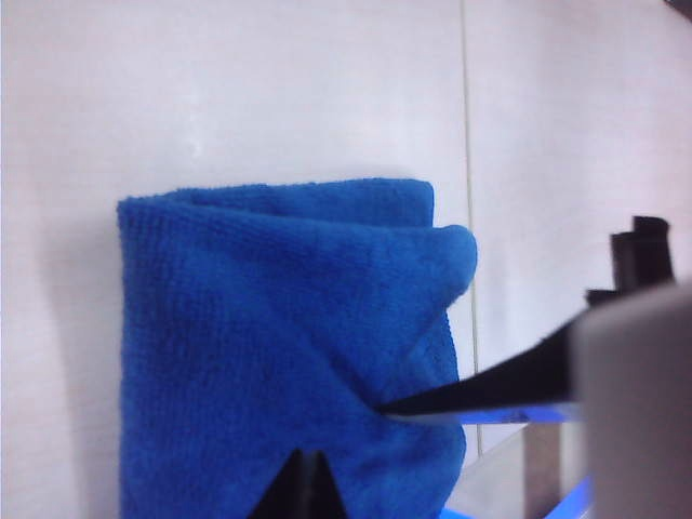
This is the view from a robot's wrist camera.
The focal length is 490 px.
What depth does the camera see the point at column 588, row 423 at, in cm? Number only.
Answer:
6.3
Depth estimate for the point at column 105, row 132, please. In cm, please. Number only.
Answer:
15.0
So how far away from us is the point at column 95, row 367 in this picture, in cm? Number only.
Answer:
15.1
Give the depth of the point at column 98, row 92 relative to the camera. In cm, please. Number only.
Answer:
14.9
